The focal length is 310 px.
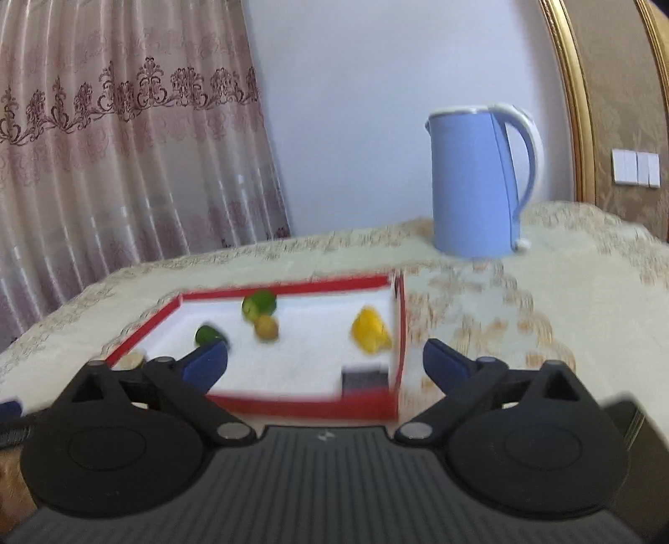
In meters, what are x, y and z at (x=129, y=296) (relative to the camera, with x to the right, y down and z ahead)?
(-0.417, 0.067, 0.569)

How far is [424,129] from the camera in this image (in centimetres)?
104.6

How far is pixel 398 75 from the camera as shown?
1003 millimetres

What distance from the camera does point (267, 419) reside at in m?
0.221

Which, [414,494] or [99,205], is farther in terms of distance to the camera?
[99,205]

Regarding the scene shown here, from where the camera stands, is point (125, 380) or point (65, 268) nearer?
point (125, 380)

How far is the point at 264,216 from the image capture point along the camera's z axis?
1456 mm

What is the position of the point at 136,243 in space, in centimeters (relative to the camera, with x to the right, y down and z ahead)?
(-67.5, -7.6, 96.8)

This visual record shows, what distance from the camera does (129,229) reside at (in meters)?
0.934

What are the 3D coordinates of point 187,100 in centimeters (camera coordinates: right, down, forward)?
(-55.4, -66.2, 104.4)

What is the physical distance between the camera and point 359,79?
107.9cm

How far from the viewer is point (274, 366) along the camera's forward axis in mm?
294

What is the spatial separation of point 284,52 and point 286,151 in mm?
480

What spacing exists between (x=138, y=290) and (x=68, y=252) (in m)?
0.448

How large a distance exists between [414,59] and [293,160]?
2.287 ft

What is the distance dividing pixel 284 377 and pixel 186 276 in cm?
43.2

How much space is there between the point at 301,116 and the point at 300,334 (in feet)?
3.853

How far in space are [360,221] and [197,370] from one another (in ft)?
4.154

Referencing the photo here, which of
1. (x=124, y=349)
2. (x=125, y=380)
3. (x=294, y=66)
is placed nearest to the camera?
(x=125, y=380)

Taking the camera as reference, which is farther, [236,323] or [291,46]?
[291,46]

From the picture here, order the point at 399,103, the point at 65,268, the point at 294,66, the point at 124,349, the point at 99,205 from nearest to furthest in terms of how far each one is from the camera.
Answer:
the point at 124,349, the point at 65,268, the point at 99,205, the point at 399,103, the point at 294,66

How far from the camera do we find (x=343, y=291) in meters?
0.376

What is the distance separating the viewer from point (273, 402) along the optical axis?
210 millimetres
